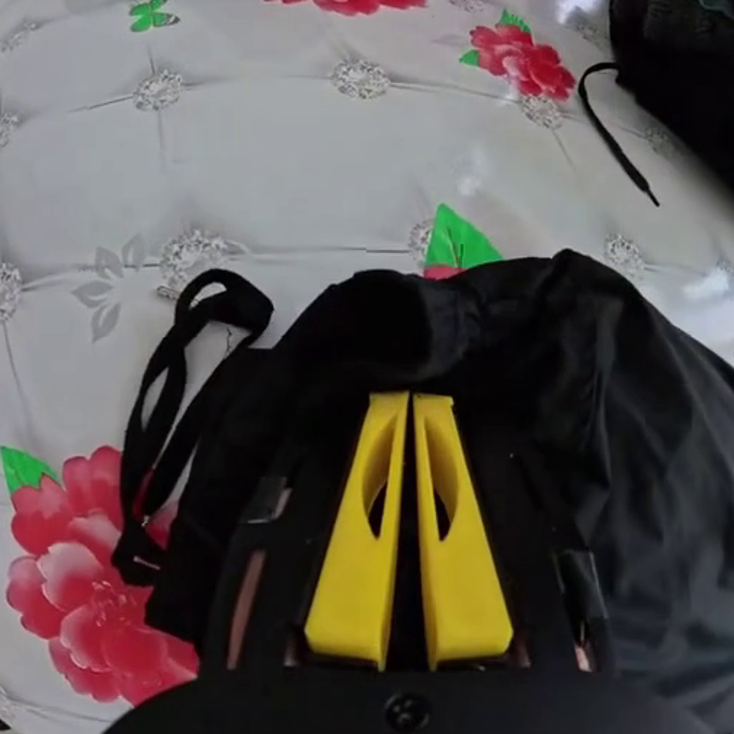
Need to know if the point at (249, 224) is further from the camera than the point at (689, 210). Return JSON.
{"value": false}
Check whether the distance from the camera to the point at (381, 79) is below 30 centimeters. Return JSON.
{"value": true}
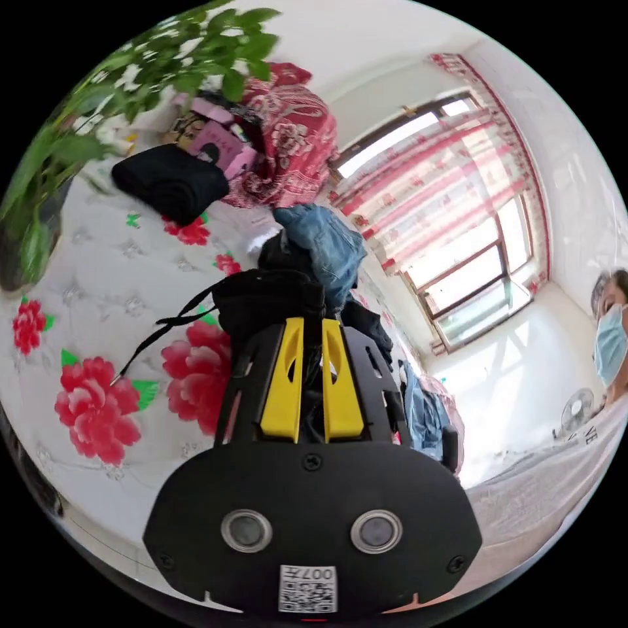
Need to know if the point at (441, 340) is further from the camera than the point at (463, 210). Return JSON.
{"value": true}
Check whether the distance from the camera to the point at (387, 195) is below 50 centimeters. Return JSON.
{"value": false}
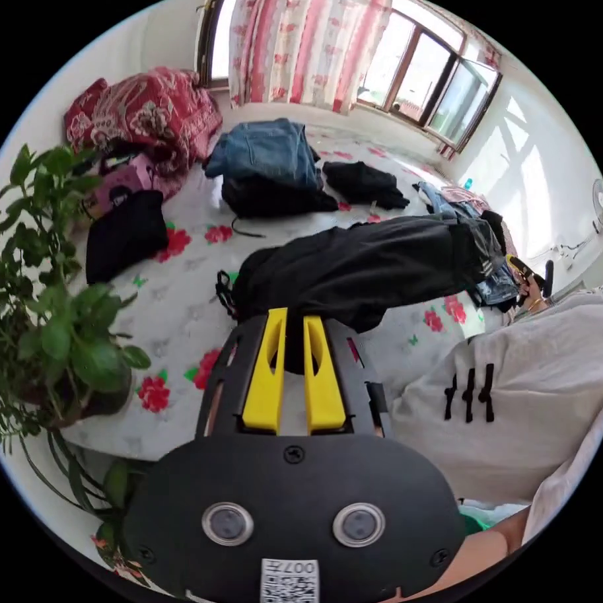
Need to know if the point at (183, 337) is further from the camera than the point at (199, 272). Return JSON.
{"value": false}
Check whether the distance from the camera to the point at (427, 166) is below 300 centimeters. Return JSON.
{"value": true}
